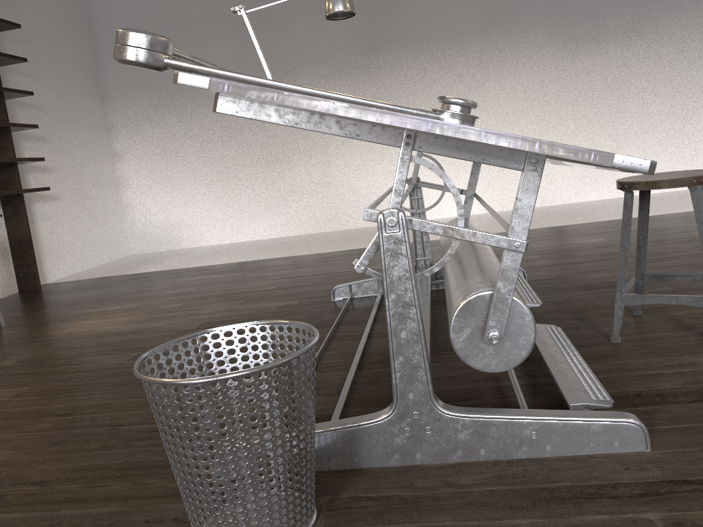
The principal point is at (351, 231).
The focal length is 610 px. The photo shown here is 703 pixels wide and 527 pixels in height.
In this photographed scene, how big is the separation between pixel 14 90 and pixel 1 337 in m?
2.39

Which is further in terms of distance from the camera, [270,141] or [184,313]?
[270,141]

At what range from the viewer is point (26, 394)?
89.1 inches

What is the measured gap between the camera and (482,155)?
4.36 ft

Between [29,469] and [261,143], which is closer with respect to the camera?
[29,469]

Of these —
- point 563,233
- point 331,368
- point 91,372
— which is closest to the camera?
point 331,368

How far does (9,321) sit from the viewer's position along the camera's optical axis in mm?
3755

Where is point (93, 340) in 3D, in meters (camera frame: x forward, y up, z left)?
(2.96, -0.53, 1.26)

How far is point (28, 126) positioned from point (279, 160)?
2406 mm

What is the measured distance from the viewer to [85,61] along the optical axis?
20.9 ft

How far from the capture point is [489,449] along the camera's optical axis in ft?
4.41

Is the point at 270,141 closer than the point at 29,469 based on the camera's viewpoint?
No

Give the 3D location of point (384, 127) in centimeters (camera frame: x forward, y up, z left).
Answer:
(135, 23, -7)

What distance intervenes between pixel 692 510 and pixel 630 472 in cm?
15

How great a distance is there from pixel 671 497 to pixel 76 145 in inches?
239

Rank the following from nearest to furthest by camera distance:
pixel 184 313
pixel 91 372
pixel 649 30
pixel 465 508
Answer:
pixel 465 508 < pixel 91 372 < pixel 184 313 < pixel 649 30

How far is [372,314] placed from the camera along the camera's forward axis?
2.68 m

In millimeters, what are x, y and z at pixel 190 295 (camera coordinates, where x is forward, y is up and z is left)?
(3823, -400, 1012)

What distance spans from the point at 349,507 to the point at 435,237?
3.86 m

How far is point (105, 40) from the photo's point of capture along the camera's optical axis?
654 cm

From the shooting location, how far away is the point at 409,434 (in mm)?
1363

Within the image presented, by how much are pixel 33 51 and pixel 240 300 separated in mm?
3680

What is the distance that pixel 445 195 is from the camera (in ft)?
20.6
